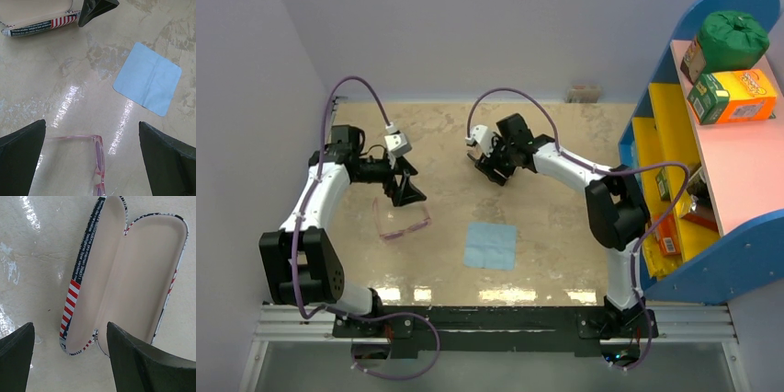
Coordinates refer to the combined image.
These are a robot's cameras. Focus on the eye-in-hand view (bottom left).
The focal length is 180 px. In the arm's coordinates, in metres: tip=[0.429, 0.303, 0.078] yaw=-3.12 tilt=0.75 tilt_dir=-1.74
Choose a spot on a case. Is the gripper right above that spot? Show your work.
Case: at (136, 280)
Going straight down, the gripper lands at: (68, 323)
Error right in the image ≈ 0.090 m
Error up in the image ≈ 0.039 m
Image right, in the arm's axes = (cos(yaw), sin(yaw)) = (cos(-3.12), sin(-3.12)) = (-1.000, -0.022)
Image up, in the arm's axes = (-sin(yaw), cos(yaw)) = (0.022, -1.000)
Move = error right × image right + error up × image up = 0.090 × (-1.000, -0.022) + 0.039 × (0.022, -1.000) = (-0.089, -0.041) m
Target = tip + move = (0.429, 0.303) + (-0.089, -0.041) = (0.340, 0.262) m
Distance to move = √((-0.089)² + (-0.041)²) = 0.098 m
Lined up (within 0.02 m)? 0.098 ≥ 0.02, so no
